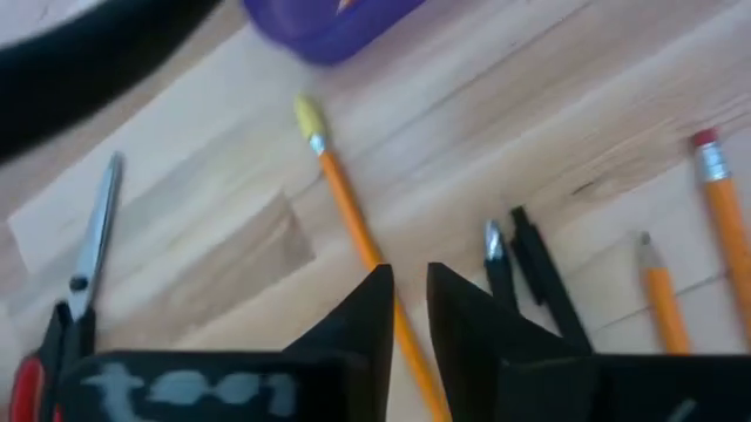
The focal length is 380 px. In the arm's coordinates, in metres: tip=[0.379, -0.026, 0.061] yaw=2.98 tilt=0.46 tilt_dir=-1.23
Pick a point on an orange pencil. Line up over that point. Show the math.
Orange pencil: at (716, 174)
Where the gripper would land: (435, 263)
Gap right in the picture: about 0.110 m
Gap up in the picture: about 0.037 m
Picture right, in the arm's axes = (cos(yaw), sin(yaw)) = (cos(2.98), sin(2.98)) = (-0.987, 0.161)
Picture up, in the arm's axes = (-sin(yaw), cos(yaw)) = (-0.161, -0.987)
Move = gap right * picture right + gap up * picture up = 0.110 * (-0.987, 0.161) + 0.037 * (-0.161, -0.987) = (-0.115, -0.019) m
Target = tip + move = (0.379, -0.026) + (-0.115, -0.019) = (0.264, -0.045) m
Length of the move = sqrt((-0.115)^2 + (-0.019)^2) = 0.117 m
Lined up already (within 0.02 m)? 0.117 >= 0.02, so no
